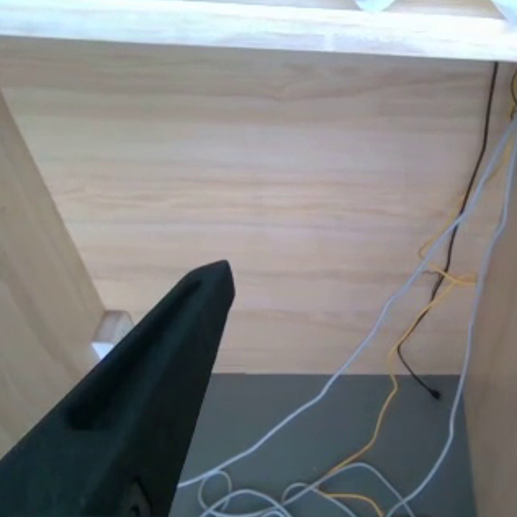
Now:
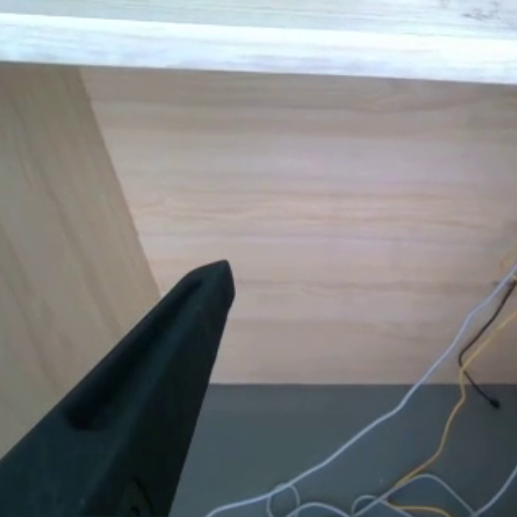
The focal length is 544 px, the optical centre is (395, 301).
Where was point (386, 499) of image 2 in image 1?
[318, 487]
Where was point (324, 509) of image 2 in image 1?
[255, 496]
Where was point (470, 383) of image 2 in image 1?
[409, 374]
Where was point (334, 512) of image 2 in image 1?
[264, 499]
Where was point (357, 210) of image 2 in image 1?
[277, 197]
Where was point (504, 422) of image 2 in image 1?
[443, 413]
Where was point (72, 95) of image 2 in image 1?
out of view
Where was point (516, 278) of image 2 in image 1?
[441, 267]
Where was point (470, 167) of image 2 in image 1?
[383, 155]
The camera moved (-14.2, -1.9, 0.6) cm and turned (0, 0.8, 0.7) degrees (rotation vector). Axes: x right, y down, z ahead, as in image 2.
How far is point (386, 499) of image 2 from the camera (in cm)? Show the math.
Same point in image 1: (318, 487)
Lens distortion: small
With the camera's turn undone = (318, 487) rotated by (0, -0.8, -0.7) degrees = (313, 488)
Shift in x = 313 − 386 = -73 px
Pixels from centre = 313 − 395 = -82 px
Depth = (focal length × move right − pixels from centre × move ahead) ÷ shift = (544 × (-14.2) − (-82) × 0.6) ÷ (-73) = (-7724.8 − (-49.2)) ÷ (-73) = -7675.6 ÷ (-73) = 105.1 cm
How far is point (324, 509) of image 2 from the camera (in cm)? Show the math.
Same point in image 1: (255, 496)
Lens distortion: small
With the camera's turn undone = (255, 496) rotated by (0, -0.8, -0.7) degrees = (249, 498)
Shift in x = 249 − 324 = -75 px
Pixels from centre = 249 − 395 = -146 px
Depth = (focal length × move right − pixels from centre × move ahead) ÷ shift = (544 × (-14.2) − (-146) × 0.6) ÷ (-75) = (-7724.8 − (-87.6)) ÷ (-75) = -7637.2 ÷ (-75) = 101.8 cm
